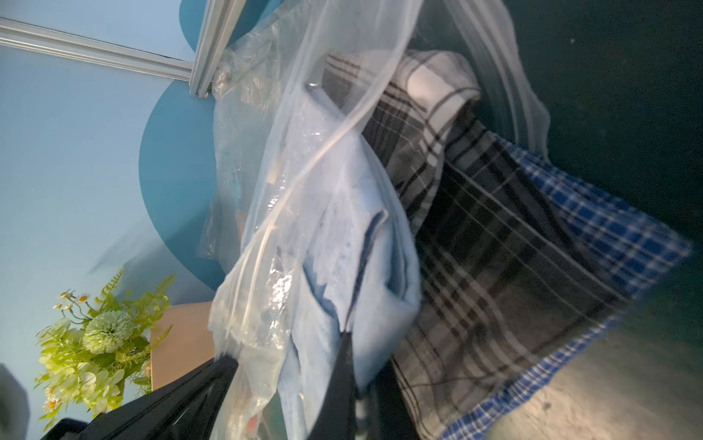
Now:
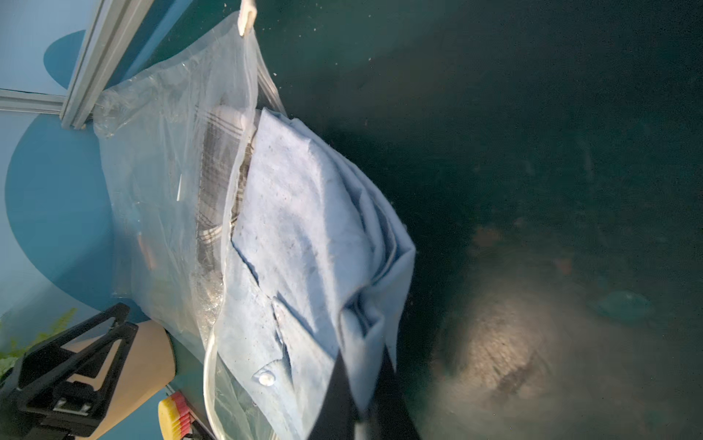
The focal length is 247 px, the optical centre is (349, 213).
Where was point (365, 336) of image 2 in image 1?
moved
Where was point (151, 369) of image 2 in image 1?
hidden
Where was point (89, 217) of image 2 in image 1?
[199, 184]
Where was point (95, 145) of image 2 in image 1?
[213, 114]
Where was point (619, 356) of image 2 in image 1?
out of view
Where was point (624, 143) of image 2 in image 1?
out of view
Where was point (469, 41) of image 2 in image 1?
out of view
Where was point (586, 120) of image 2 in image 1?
out of view
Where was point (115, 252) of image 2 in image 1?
[216, 222]
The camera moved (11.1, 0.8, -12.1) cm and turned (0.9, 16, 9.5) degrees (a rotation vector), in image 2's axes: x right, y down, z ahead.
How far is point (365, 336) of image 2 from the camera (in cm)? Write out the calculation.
In image 1: it moved, so can't triangulate
Depth by eye ≈ 7.9 cm
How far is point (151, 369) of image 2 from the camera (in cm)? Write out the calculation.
In image 1: hidden, so can't triangulate
Depth by eye ≈ 59.5 cm
